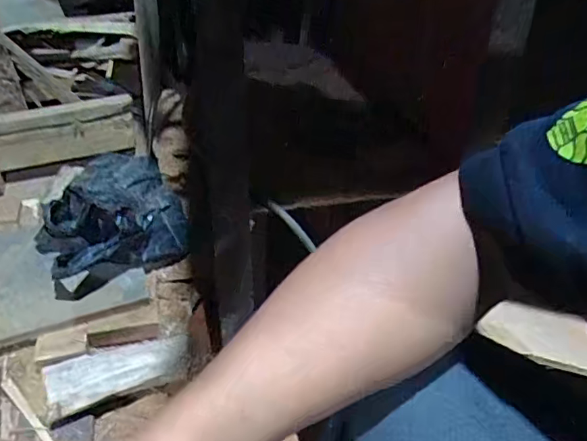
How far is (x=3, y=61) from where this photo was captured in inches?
38.54

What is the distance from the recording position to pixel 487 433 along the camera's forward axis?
0.947 feet

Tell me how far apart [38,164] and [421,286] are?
102.2 cm

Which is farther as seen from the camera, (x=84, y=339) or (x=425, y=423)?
(x=84, y=339)

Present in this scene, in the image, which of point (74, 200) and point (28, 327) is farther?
point (74, 200)

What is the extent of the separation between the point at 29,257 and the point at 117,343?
23.7cm

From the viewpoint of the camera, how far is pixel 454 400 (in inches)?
11.55

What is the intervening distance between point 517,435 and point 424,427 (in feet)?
0.172

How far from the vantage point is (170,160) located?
116.0 centimetres

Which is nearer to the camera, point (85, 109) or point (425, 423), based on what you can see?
point (425, 423)

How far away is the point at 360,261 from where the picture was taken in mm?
274

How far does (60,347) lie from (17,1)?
70.8 cm

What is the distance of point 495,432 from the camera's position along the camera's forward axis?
289 millimetres

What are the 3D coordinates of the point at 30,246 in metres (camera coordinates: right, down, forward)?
(-0.471, 0.047, 0.867)

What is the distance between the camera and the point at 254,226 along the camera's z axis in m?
0.524

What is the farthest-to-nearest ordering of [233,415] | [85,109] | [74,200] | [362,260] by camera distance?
1. [85,109]
2. [74,200]
3. [362,260]
4. [233,415]

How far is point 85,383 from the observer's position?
694 millimetres

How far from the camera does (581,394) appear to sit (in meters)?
0.723

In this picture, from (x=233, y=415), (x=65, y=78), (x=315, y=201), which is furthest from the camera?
(x=65, y=78)

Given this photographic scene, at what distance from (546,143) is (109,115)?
38.15 inches

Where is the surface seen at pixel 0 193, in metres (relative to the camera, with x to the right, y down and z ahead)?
(-0.622, -0.058, 1.025)

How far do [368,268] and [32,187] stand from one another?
981 millimetres

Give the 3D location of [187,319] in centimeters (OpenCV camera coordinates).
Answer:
(-17.6, 16.4, 81.9)
